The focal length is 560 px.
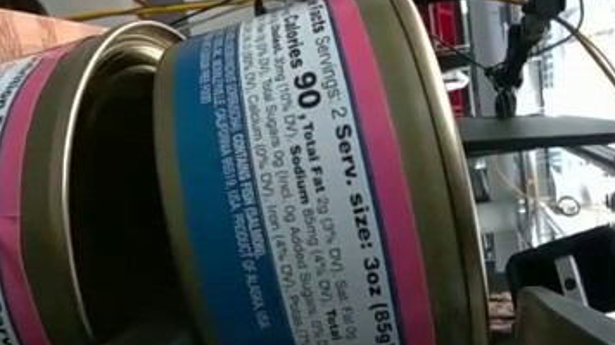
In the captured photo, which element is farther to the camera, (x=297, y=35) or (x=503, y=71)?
(x=503, y=71)

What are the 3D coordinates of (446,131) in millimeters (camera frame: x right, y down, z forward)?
(20, -6, 82)

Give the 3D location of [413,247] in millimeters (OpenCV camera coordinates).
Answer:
(16, 11, 82)

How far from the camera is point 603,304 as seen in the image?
26.4 cm

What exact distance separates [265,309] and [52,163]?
3.9 cm

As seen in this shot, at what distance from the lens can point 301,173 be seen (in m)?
0.083

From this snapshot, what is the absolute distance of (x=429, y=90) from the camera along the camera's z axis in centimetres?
8.3

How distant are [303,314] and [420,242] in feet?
0.069

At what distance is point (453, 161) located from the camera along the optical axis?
3.19 inches

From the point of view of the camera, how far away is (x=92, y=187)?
9.5 cm

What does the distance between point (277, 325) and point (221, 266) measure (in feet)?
0.041

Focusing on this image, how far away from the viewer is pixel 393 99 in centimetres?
8.3

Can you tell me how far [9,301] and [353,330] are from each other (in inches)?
2.10

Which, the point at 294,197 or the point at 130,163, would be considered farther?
the point at 130,163

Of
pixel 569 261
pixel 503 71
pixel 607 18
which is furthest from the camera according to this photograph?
pixel 607 18

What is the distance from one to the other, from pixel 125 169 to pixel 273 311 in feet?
0.129

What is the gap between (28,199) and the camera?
8.6 centimetres

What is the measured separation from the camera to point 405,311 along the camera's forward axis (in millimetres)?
84

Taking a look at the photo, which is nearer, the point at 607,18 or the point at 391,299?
the point at 391,299

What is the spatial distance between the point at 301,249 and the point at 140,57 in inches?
2.13

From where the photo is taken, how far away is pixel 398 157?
0.082 metres

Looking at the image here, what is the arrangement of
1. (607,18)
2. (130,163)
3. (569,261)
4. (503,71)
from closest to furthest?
1. (130,163)
2. (569,261)
3. (503,71)
4. (607,18)

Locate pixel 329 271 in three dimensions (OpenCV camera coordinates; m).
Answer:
(0.003, 0.015, 0.083)
